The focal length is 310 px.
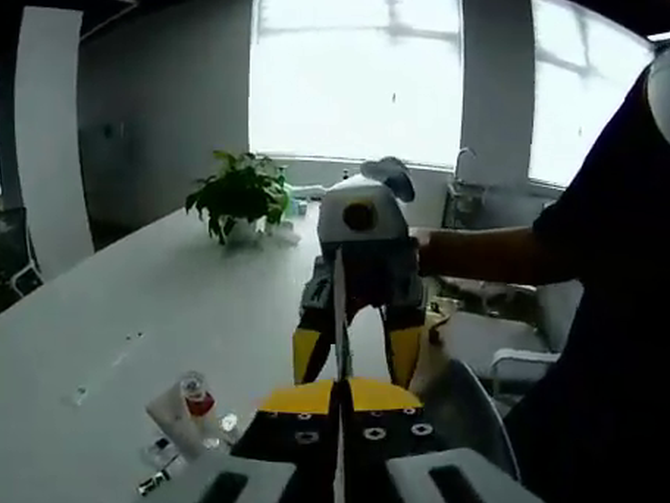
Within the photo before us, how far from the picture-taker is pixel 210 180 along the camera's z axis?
108.1 centimetres

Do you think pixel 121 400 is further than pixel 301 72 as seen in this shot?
No

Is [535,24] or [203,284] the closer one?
[203,284]

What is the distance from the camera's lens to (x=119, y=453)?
344mm

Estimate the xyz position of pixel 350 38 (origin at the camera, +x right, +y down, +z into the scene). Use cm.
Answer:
(13.8, -168.4, 205.0)

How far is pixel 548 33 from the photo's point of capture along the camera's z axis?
163.0 cm

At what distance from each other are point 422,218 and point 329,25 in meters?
1.783

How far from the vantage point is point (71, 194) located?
208.5cm

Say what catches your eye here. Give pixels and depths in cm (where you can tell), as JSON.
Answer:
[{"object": "potted plant", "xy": [240, 197], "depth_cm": 106.1}, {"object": "bright windows", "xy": [356, 62]}, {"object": "white table", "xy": [69, 371]}]

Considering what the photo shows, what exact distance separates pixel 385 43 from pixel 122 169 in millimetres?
2935

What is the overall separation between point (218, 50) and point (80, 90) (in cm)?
213.0

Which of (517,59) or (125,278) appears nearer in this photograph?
(125,278)

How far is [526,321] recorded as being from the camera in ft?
4.179

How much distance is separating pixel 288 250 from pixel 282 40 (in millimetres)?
2034

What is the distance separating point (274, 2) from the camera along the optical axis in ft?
6.532

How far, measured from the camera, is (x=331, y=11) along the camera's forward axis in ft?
6.454

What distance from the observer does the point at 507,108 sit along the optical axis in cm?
198.1

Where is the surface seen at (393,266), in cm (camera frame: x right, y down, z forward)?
(5.1, 1.4, 26.8)
